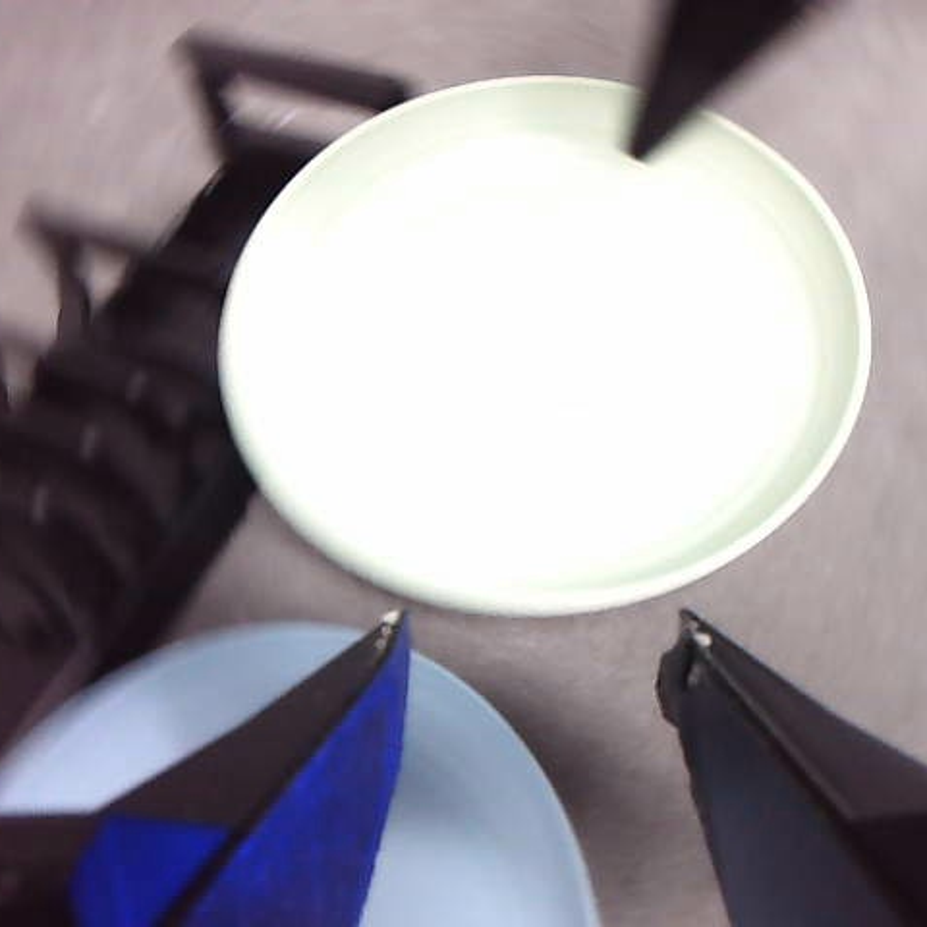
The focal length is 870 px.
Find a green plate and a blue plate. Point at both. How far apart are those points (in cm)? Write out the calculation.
Green plate: pixel (547, 338), depth ≈ 31.4 cm
Blue plate: pixel (470, 821), depth ≈ 27.0 cm
Offset across the image ≈ 15.7 cm
Depth offset = 31.4 - 27.0 = 4.4 cm
Distance = √(offset across the image² + depth offset²) = √(15.7² + 4.4²) = 16.3 cm
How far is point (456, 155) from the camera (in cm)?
32.2
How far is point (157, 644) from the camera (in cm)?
31.5
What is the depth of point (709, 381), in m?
0.31
